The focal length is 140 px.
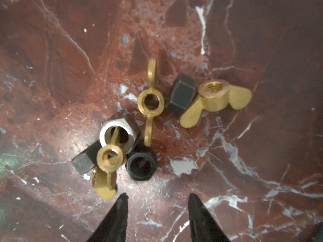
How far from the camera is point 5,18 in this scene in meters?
0.087

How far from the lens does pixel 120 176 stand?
10.9cm

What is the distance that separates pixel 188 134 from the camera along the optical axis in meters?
0.103

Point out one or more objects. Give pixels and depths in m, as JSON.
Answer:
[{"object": "silver hex nut", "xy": [117, 134], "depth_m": 0.088}, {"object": "black hex nut", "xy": [140, 165], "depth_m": 0.101}, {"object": "brass wing nut", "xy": [110, 156], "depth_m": 0.084}]

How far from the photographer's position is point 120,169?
0.354 ft

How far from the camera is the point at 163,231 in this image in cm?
11.9

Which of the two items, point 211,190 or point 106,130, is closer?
point 106,130

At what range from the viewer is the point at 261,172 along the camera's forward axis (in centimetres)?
10.9

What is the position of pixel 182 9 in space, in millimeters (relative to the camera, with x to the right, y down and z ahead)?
(13, -66, 87)

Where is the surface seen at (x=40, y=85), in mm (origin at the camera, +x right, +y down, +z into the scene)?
(-87, -24, 95)

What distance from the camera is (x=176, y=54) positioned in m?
0.092

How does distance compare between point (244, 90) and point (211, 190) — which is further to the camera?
point (211, 190)

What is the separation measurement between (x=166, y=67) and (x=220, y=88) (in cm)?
3.7

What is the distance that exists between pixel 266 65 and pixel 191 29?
5.5 cm

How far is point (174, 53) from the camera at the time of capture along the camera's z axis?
0.092 meters

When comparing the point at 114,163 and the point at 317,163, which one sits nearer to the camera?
the point at 114,163

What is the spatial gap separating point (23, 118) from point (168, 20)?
124 mm

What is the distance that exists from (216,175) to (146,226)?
7.3 centimetres
